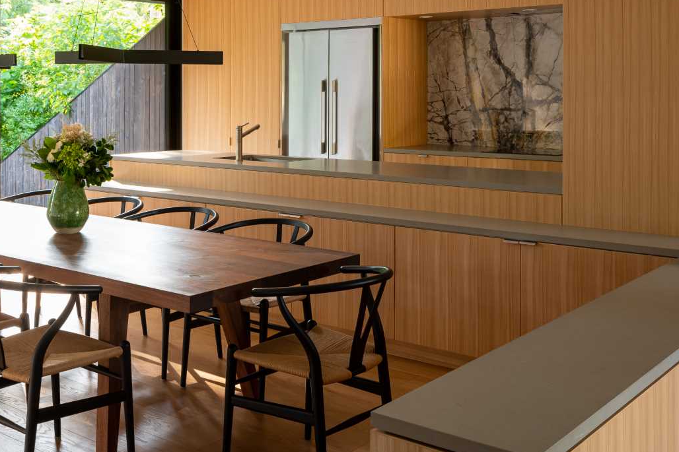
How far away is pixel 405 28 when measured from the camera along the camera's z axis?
7360 millimetres

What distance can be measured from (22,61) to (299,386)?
522cm

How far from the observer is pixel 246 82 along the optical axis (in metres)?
8.09

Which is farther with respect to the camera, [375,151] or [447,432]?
[375,151]

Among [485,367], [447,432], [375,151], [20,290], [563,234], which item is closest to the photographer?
[447,432]

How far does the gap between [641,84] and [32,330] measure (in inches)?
117

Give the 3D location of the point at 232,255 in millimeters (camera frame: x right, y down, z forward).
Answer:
(-461, 124, 3699)

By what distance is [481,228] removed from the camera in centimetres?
438

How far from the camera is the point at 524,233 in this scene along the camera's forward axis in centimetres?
426

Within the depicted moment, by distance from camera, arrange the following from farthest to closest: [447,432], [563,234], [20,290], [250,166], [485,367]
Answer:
[250,166] → [563,234] → [20,290] → [485,367] → [447,432]

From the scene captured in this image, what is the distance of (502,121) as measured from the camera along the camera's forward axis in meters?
7.33

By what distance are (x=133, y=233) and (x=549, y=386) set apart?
2.65 meters

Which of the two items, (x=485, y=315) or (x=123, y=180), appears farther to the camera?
(x=123, y=180)

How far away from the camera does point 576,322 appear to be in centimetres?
263

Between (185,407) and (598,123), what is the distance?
7.84 ft

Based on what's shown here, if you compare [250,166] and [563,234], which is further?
[250,166]

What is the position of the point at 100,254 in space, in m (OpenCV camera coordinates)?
(-1.02, 0.12, 3.64)

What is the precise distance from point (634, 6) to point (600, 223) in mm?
1048

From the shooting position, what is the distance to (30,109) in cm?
770

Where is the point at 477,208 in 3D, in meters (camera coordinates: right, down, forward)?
(0.73, -0.10, 4.70)

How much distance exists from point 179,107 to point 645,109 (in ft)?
18.0

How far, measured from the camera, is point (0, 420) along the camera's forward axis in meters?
3.07

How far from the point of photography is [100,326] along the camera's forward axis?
11.1 feet
